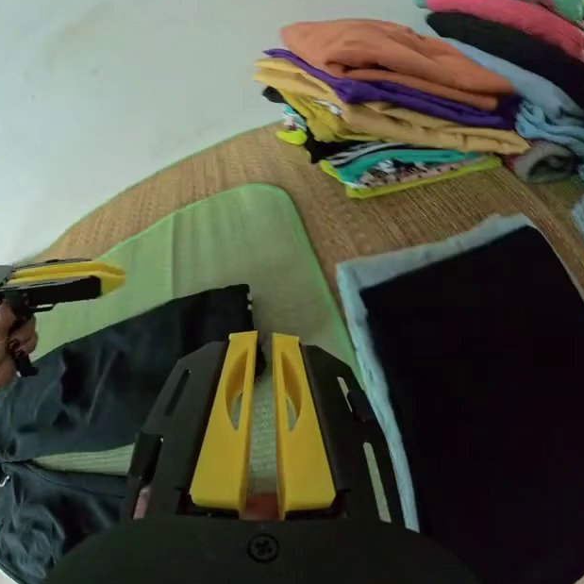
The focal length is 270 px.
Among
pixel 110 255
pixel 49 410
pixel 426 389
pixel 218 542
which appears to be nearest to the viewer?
pixel 218 542

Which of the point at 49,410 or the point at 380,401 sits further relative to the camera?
the point at 49,410

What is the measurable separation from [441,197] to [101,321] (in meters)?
0.677

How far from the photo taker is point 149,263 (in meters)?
0.496

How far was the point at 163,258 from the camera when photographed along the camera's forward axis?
49.0cm

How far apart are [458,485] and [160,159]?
97.2 cm

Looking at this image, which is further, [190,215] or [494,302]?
[190,215]

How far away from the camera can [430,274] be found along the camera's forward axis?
246mm

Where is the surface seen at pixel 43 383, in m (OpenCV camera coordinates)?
(-0.523, 0.165, 0.384)

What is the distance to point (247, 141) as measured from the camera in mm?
705

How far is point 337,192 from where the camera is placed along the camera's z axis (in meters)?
0.483

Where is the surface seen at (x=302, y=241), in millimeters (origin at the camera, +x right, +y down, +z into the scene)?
(17, -79, 425)

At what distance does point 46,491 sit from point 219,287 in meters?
0.488

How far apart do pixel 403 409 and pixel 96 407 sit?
1.440 feet

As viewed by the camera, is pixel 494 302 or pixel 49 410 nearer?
pixel 494 302

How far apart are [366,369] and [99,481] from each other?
1.331ft

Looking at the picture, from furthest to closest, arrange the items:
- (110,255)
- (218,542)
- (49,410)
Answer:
(110,255) > (49,410) > (218,542)

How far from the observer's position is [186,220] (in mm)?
543

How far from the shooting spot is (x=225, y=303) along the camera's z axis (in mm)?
368

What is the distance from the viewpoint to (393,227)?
1.334 feet

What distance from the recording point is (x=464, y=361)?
20.0 cm

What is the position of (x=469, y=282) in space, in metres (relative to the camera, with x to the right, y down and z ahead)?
(0.173, -0.016, 0.234)

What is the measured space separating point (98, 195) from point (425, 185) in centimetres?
93.7
